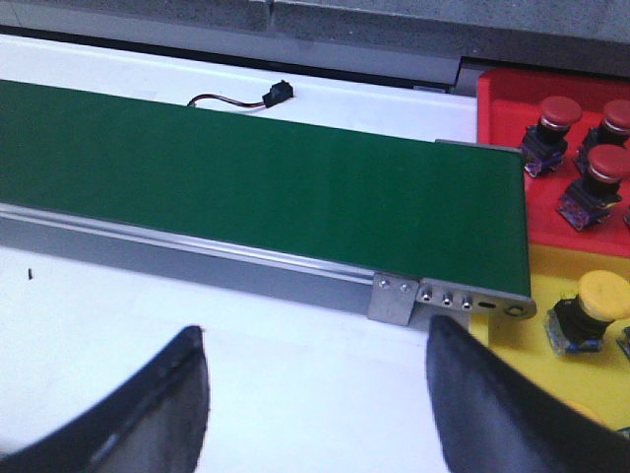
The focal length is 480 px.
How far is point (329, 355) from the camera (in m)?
0.387
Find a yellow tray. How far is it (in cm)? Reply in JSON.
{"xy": [551, 281], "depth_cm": 42.5}
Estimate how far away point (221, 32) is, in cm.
59.7
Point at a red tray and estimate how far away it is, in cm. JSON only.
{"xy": [502, 99], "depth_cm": 57.7}
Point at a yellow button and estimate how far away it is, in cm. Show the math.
Location: (600, 296)
Endpoints: (603, 270), (603, 320)
Size in pixels = 320 − 270 = 50 px
True size ≈ 3.6 cm
Depth = focal length × true size ÷ size in pixels = 480 × 3.6 ÷ 50 = 34.6 cm
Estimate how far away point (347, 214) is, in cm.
38.7
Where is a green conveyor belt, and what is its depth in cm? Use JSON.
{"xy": [256, 187], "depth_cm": 40.5}
